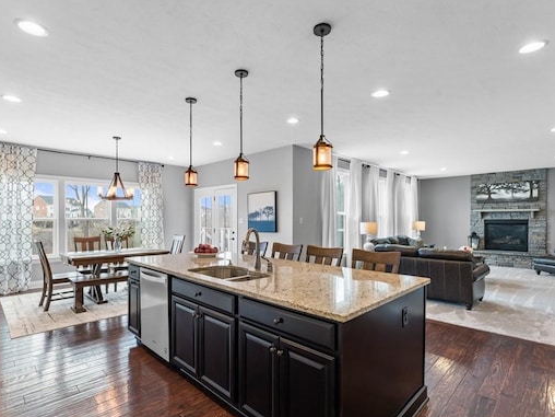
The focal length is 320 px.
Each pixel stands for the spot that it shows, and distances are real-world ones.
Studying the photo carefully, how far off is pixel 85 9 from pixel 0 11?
59cm

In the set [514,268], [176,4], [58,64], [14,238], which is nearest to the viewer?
[176,4]

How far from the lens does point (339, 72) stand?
3062mm

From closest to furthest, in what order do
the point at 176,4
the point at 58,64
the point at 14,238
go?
1. the point at 176,4
2. the point at 58,64
3. the point at 14,238

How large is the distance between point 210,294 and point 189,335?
487 mm

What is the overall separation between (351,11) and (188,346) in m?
2.70

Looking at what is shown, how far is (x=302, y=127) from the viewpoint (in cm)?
488

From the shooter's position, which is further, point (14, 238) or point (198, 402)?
point (14, 238)

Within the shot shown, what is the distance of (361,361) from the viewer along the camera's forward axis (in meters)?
1.68

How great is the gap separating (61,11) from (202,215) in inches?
243

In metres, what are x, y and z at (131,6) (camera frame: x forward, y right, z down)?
(2.05, -0.94, -1.30)

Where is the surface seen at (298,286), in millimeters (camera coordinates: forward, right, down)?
(2105, 137, 512)

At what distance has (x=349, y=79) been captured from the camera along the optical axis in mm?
3210

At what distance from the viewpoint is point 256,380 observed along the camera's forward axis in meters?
1.94

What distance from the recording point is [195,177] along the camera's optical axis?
3.89m

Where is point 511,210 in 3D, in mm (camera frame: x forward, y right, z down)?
(9215, 6513, 70)

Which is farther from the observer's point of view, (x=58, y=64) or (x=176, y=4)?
(x=58, y=64)

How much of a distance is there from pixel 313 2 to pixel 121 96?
2.43 meters

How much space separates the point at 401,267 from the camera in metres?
5.48

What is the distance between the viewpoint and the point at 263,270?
273 centimetres

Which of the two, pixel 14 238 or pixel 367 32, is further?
pixel 14 238

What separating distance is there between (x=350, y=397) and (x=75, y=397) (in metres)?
2.07

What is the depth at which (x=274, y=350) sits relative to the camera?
1803 mm
